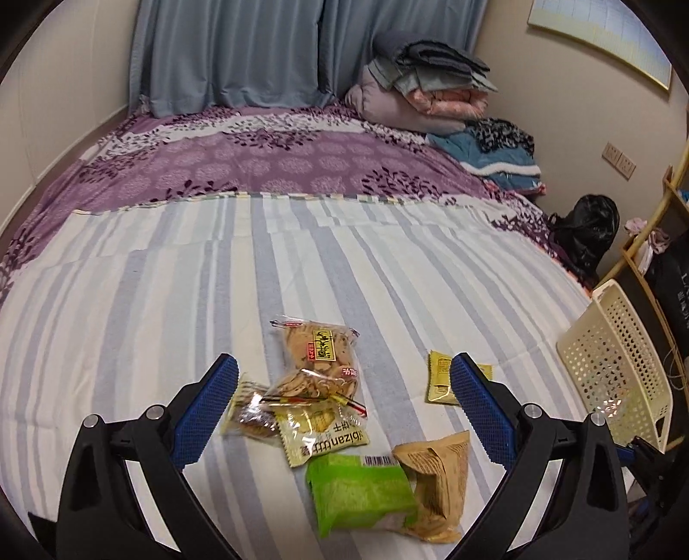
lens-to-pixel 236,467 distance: 6.2 inches
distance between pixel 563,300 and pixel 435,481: 17.4 inches
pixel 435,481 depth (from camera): 5.5 inches
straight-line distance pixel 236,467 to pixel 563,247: 45.3 inches
